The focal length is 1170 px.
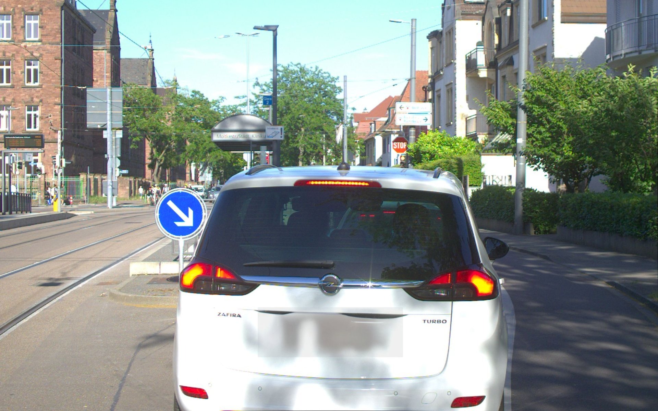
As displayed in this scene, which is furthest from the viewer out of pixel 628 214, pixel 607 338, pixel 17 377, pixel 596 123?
pixel 596 123

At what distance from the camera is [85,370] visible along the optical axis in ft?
31.8

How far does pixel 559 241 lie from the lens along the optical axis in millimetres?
30340

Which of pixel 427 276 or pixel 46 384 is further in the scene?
pixel 46 384

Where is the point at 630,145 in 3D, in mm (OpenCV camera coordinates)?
(7288, -1327, 28202)

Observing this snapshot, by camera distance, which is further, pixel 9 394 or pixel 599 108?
pixel 599 108

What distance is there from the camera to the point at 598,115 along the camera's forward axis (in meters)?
30.2

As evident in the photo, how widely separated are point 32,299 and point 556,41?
128ft

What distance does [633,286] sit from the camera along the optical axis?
17.8m

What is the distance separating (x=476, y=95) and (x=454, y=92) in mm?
4771

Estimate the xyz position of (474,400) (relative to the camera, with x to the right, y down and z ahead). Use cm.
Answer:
(73, 97, 579)

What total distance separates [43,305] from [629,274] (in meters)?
10.6

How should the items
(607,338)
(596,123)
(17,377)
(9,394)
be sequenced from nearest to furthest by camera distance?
(9,394), (17,377), (607,338), (596,123)

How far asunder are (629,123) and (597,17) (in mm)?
21912

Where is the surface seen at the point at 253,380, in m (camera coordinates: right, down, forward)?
(-0.37, 0.89, 5.88)

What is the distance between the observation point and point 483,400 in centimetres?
580

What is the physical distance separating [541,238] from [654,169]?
13.9ft

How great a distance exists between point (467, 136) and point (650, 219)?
35.2 metres

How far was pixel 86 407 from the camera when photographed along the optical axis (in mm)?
8040

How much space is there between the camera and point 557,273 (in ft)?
69.1

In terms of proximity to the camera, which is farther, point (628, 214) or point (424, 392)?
point (628, 214)

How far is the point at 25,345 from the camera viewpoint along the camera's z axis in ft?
36.6

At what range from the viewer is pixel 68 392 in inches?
338
